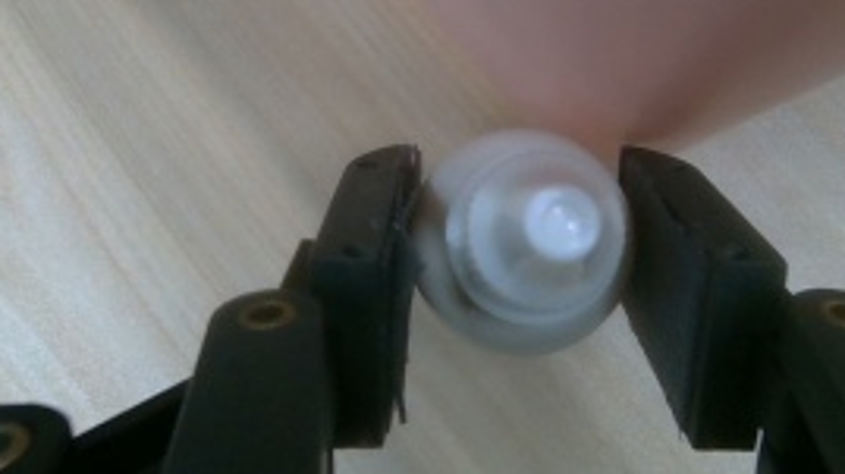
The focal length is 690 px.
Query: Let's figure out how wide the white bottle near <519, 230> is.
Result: 2.7 centimeters.
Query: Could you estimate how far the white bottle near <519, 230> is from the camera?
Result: 8.0 centimeters.
